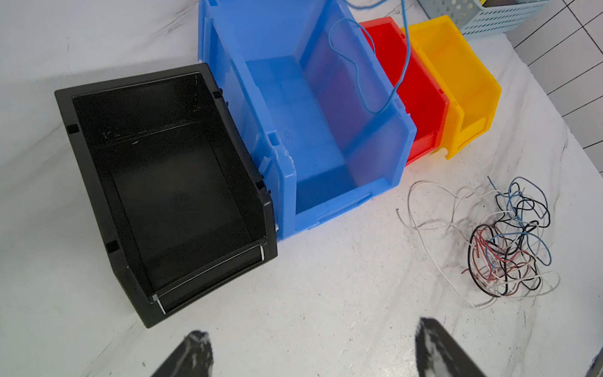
Input: what is distance between the black bin at (166, 203) and the spot at pixel (407, 349)
a. 0.130 meters b. 0.300 meters c. 0.456 meters d. 0.198 meters
Output: b.
Input: Distance, the spot at pixel (326, 204) to the spot at pixel (331, 121)?
a. 0.196 meters b. 0.129 meters c. 0.085 meters d. 0.298 meters
Output: b.
Input: Which lies at the greater depth: the black bin at (166, 203) or the spot at pixel (331, 121)?
a. the spot at pixel (331, 121) b. the black bin at (166, 203)
Output: a.
Input: Determine the distance from the spot at pixel (206, 363) to the spot at pixel (573, 201).
a. 0.421 meters b. 0.702 meters
Output: b.
Input: Find the depth of the spot at pixel (407, 349).
a. 0.195 meters b. 0.331 meters c. 0.562 meters
Output: b.
